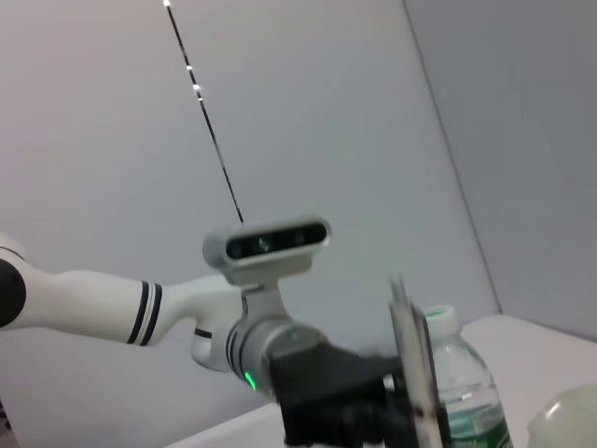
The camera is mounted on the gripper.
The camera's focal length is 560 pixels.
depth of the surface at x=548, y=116 68.8 centimeters
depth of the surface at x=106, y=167 82.9 centimeters
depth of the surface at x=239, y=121 86.9 centimeters
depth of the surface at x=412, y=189 92.0 centimeters
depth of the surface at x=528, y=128 72.8 centimeters
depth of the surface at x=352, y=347 92.4 centimeters
